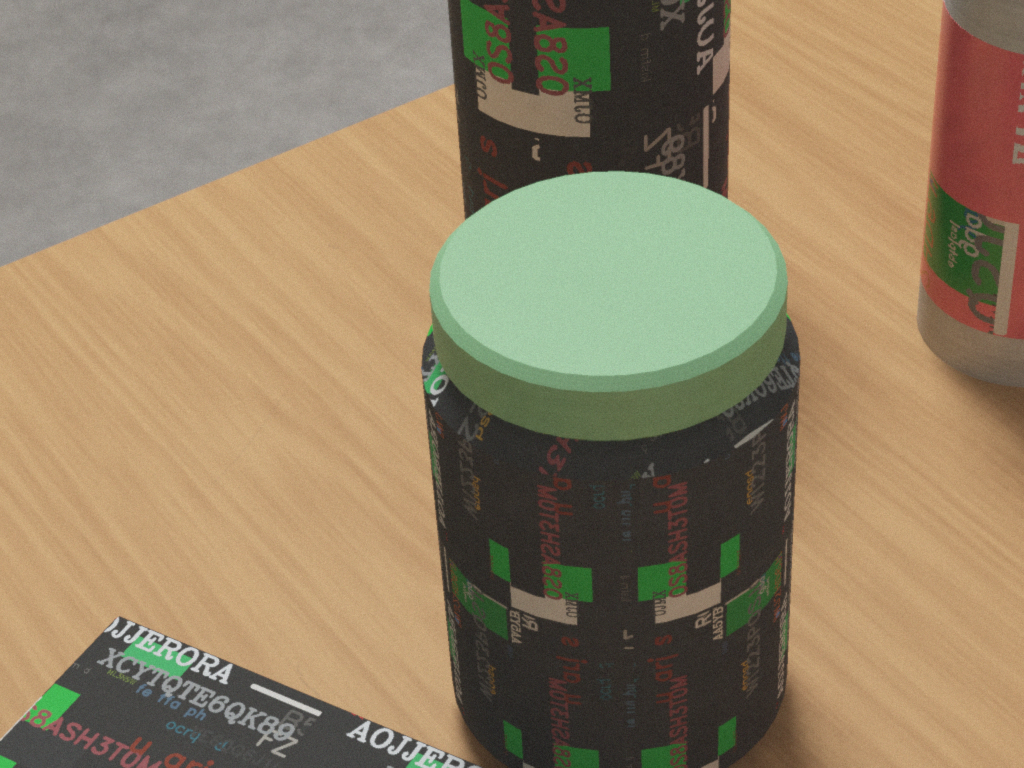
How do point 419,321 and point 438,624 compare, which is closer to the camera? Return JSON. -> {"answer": "point 438,624"}
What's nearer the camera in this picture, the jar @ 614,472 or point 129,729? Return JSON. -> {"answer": "jar @ 614,472"}
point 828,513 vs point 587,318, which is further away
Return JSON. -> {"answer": "point 828,513"}
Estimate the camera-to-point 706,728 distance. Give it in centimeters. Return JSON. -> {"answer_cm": 44}
